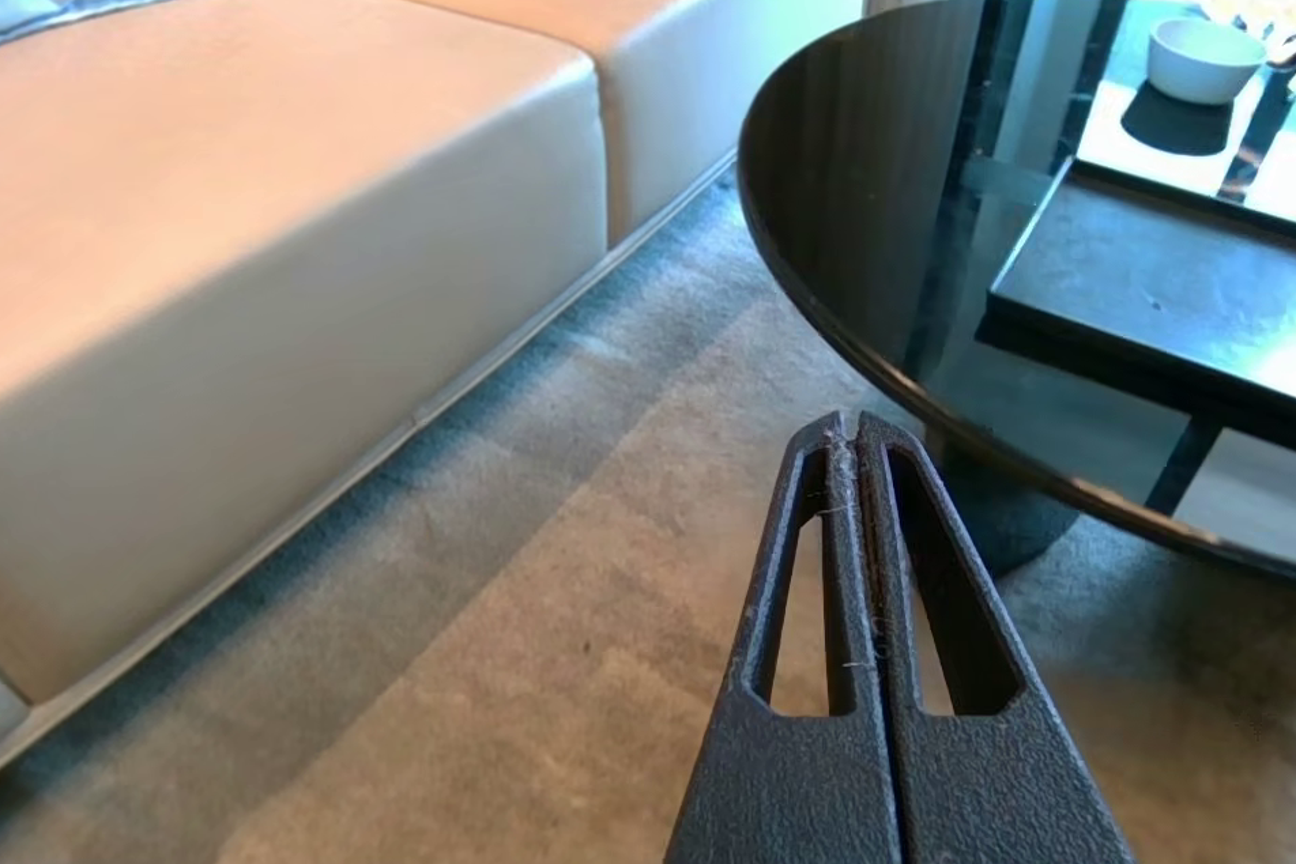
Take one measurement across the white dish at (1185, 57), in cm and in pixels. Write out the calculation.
Actual span: about 10.4 cm
Edges: (1149, 49), (1251, 74)
Span in pixels = sqrt((1251 - 1149)^2 + (74 - 49)^2) = 105 px
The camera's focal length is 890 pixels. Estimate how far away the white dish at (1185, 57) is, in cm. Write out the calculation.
Distance = focal length * actual span / span in pixels = 890 * 10.4 / 105 = 88.2 cm
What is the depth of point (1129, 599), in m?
1.04
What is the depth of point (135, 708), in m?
0.88
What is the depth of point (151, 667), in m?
0.91
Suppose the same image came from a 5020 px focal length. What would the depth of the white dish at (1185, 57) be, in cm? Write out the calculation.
Distance = focal length * actual span / span in pixels = 5020 * 10.4 / 105 = 497.2 cm
